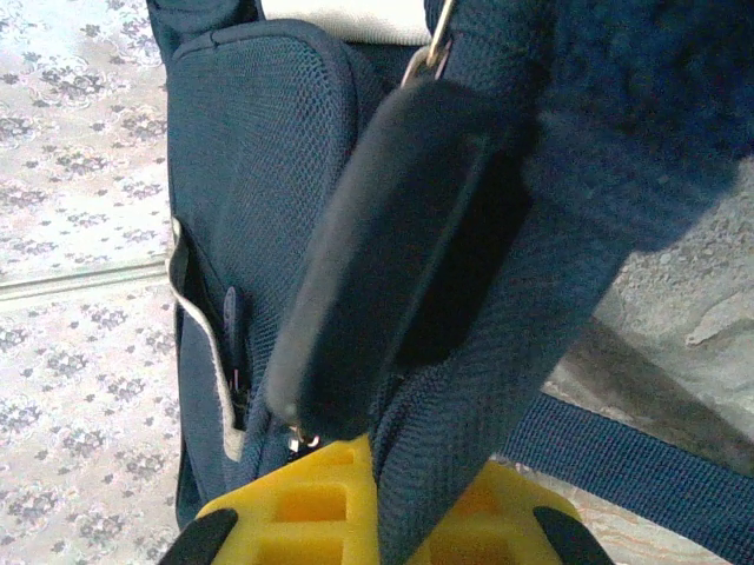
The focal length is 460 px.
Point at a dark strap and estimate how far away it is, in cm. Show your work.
Position in the image: (636, 454)
Edge pixels: (628, 509), (660, 440)
Span in the image = sqrt((660 - 628)^2 + (509 - 440)^2) = 76 px
Actual span: about 2.1 cm
Depth = focal length * actual span / span in the image = 460 * 2.1 / 76 = 12.7 cm
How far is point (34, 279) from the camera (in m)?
0.667
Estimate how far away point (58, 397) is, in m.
0.629
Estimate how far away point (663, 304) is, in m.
0.128
